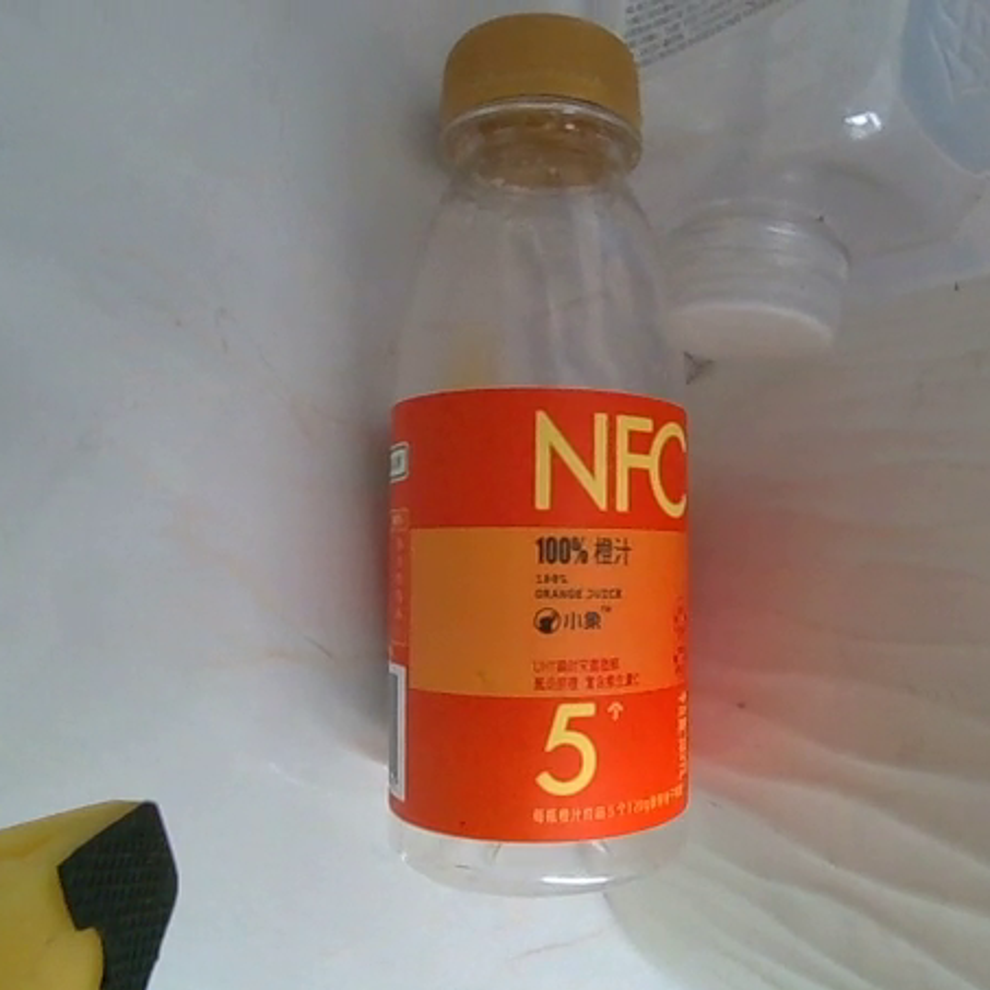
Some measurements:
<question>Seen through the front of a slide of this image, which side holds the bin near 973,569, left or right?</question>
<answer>right</answer>
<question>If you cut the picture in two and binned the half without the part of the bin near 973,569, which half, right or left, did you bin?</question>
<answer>left</answer>
